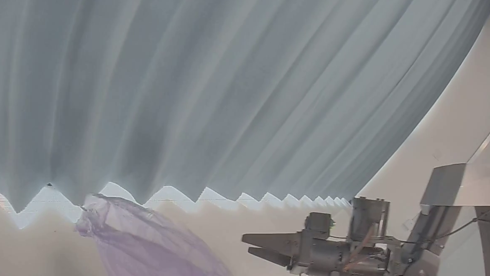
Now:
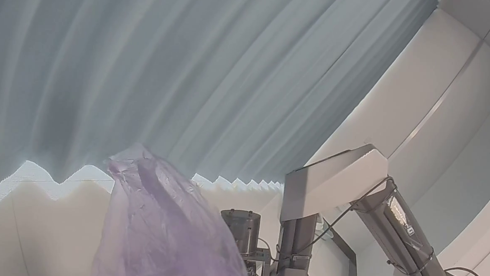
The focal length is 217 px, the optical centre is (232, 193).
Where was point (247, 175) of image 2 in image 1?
[314, 192]
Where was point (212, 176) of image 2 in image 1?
[282, 194]
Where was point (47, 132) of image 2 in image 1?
[131, 157]
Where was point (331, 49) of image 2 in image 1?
[400, 62]
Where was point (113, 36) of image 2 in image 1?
[197, 68]
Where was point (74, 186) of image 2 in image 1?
[155, 206]
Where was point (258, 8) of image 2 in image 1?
[330, 29]
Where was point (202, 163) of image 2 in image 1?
[273, 183]
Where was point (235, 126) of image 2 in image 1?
[306, 146]
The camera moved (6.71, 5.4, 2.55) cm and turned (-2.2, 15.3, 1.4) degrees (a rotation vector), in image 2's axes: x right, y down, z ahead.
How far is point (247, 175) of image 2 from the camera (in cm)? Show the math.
Same point in image 1: (314, 192)
Lens distortion: small
Without the rotation = (314, 192) rotated by (2.2, -15.3, -1.4) degrees = (252, 183)
Shift in y = 183 - 175 = 8 px, too small to triangulate
Depth by eye ≈ 163.1 cm
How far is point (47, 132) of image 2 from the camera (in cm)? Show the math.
Same point in image 1: (131, 157)
Lens distortion: too large to triangulate
Depth by eye ≈ 51.0 cm
